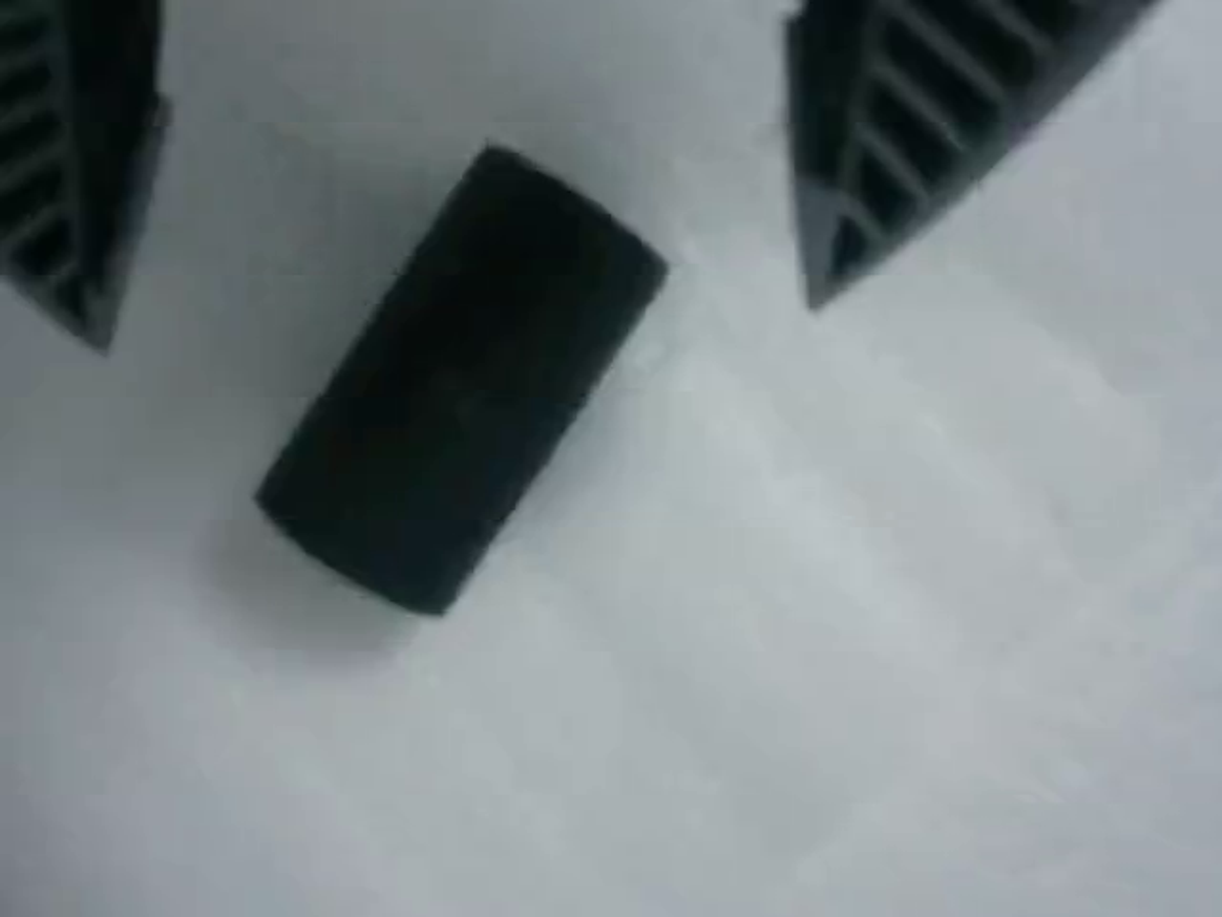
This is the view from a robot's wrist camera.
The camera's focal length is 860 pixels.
* **the short black sleeve measured width:** 3.6 cm.
* **the short black sleeve overall length:** 6.8 cm.
